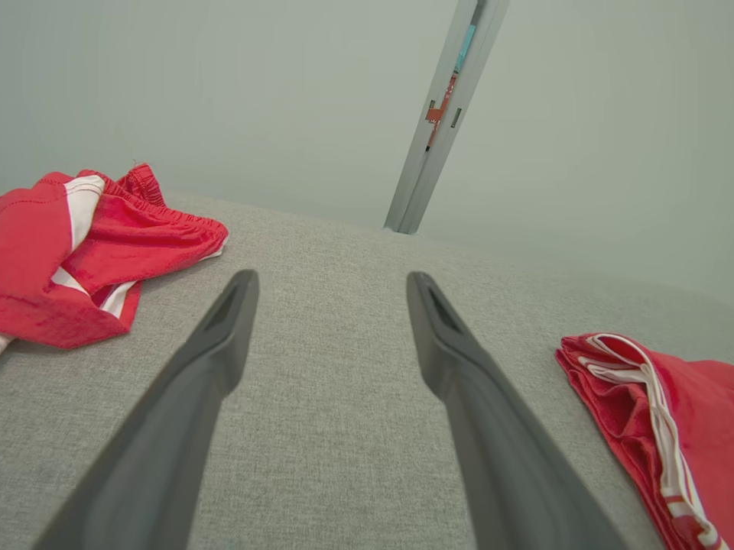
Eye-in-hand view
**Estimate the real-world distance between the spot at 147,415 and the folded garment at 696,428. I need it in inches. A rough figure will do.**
Approximately 13 in.

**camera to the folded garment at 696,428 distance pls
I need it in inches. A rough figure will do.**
10 in.

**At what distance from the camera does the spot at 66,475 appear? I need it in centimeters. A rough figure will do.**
Roughly 16 cm from the viewpoint.

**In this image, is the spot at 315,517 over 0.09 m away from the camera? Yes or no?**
Yes.

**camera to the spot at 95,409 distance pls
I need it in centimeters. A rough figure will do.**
It's about 18 cm away.

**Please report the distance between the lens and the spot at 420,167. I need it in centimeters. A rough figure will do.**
Approximately 75 cm.

